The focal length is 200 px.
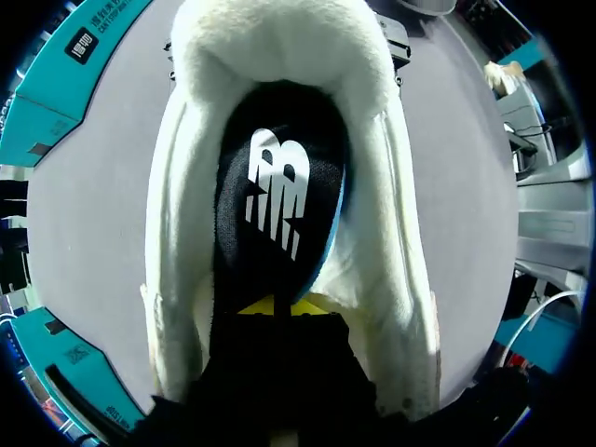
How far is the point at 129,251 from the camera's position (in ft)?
0.42

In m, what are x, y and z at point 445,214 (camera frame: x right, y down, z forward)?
(0.139, -0.007, 0.138)

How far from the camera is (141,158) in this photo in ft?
0.42

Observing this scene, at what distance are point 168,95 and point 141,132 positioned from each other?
4.2 cm

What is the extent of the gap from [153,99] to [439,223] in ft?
0.94

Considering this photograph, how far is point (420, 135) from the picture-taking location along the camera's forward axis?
134 millimetres

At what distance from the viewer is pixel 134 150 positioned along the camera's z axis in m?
0.13

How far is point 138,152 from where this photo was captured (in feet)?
0.41

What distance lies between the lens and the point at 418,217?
0.449 feet

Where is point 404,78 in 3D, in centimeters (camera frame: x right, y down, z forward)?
(11.2, -14.2, 13.1)

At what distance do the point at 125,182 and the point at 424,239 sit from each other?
265mm

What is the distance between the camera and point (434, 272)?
14.0 centimetres

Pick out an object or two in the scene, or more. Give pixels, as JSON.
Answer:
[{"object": "insole", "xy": [276, 187]}]

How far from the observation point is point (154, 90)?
124 mm
